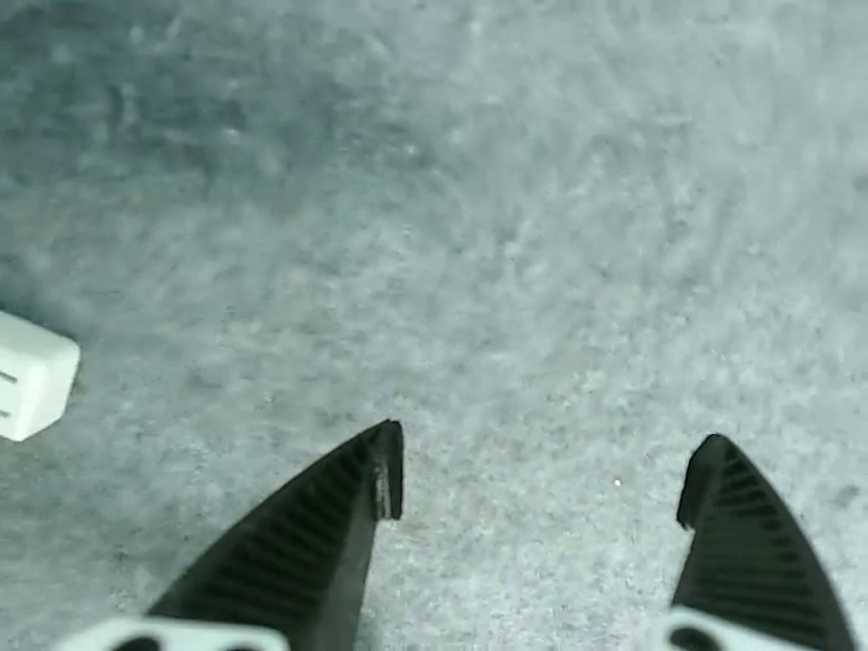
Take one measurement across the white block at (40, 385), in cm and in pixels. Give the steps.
True size ≈ 3.2 cm
Edge pixels: (40, 326), (40, 430)
Size in pixels = 430 - 326 = 104 px
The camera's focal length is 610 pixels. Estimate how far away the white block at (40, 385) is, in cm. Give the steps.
Distance = focal length * true size / size in pixels = 610 * 3.2 / 104 = 18.8 cm
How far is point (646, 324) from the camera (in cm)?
19.8
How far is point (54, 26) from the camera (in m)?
0.169
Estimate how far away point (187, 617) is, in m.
0.076
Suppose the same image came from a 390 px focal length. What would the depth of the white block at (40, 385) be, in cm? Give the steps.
Distance = focal length * true size / size in pixels = 390 * 3.2 / 104 = 12.0 cm
